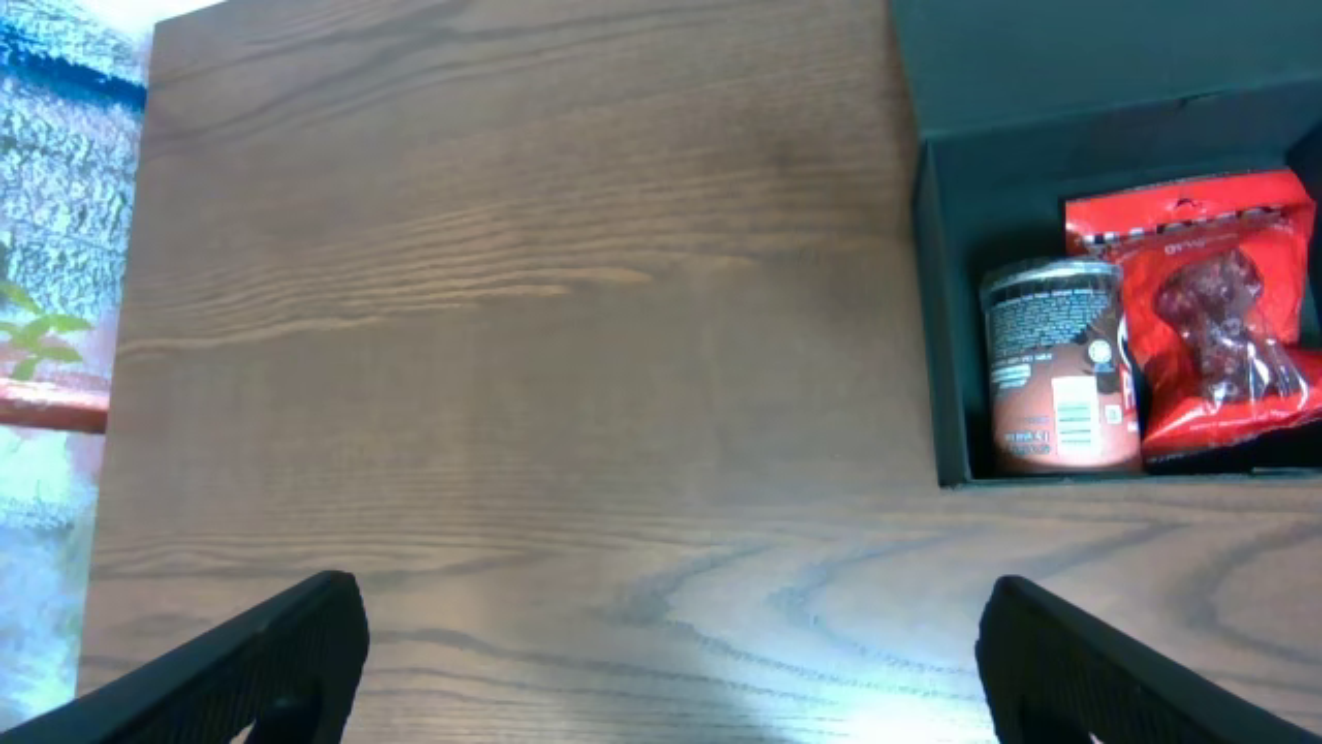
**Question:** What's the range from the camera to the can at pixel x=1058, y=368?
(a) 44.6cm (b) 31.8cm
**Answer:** b

